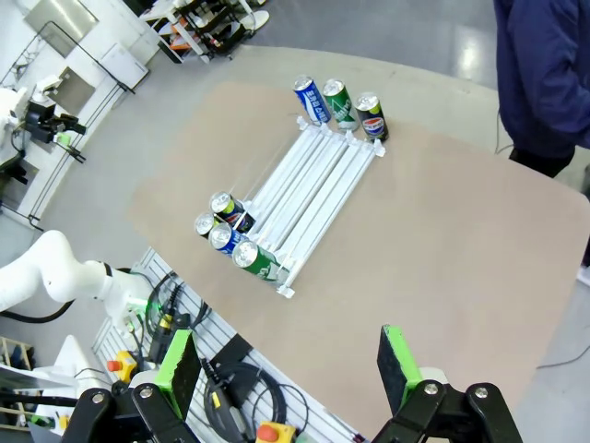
How far does the camera sit from point (121, 132), in metres?
=> Approximately 3.27 metres.
Looking from the camera, how much further away is point (186, 72) than point (390, 141), in metres?
=> Approximately 2.41 metres.
Tell which is farther away: point (310, 112) or point (288, 313).
=> Point (310, 112).
Using depth, how far is point (310, 112) from point (390, 141), in metres?
=> Approximately 0.21 metres.
Pick the farther one: point (32, 152) or point (158, 142).
=> Point (32, 152).
